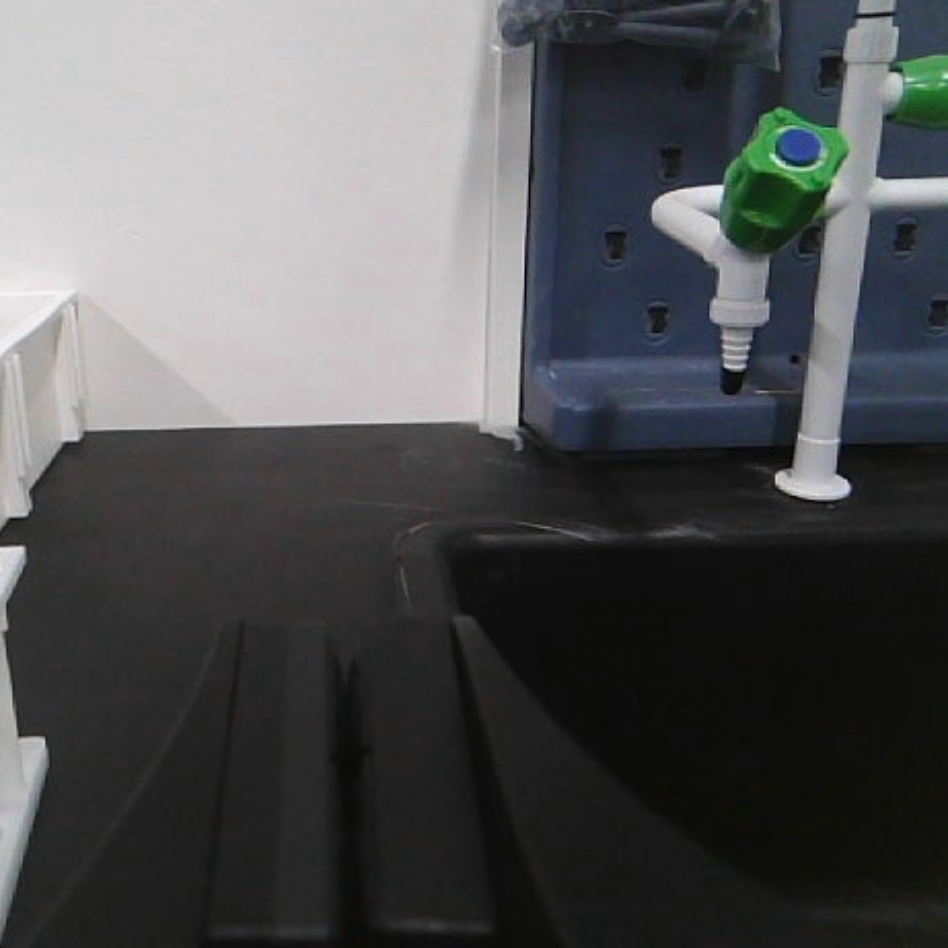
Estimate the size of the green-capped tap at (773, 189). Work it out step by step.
True span ≈ 5.5 cm
Opposite edges: (746, 247), (806, 121)
Apparent span = √((806 − 746)² + (247 − 121)²) = 140 px
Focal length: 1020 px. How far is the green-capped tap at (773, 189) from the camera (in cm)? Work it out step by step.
Depth = focal length × true span / apparent span = 1020 × 5.5 / 140 = 40.1 cm
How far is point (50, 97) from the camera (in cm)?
72.2
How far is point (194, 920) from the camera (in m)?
0.068
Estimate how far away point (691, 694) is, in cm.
62.6
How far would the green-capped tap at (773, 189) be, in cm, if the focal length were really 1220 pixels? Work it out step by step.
Depth = focal length × true span / apparent span = 1220 × 5.5 / 140 = 47.9 cm
